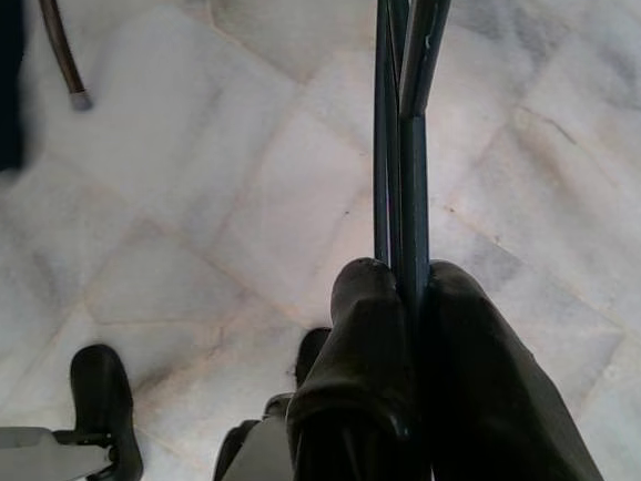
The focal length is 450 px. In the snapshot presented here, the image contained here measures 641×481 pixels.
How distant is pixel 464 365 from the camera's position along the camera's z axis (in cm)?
6.3

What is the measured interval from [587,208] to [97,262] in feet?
2.319

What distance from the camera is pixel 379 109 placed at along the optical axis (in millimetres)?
115

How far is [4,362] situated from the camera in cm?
61.6

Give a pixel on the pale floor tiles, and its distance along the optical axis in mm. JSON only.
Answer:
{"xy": [200, 194], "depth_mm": 642}

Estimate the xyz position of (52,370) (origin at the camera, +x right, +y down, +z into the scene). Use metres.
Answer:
(-0.359, 0.175, 0.617)

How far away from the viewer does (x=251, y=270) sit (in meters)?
0.633

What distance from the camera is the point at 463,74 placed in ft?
2.190

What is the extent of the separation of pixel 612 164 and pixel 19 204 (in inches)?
33.86

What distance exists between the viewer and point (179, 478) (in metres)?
0.610

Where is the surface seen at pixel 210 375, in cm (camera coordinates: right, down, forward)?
(-14.9, 18.4, 62.0)

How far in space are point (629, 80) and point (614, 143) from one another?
0.106 metres

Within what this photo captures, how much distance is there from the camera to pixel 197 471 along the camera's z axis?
24.05 inches

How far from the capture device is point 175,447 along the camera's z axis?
0.613 metres

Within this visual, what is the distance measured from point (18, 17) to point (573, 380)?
947 mm

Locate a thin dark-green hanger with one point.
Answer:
(405, 104)
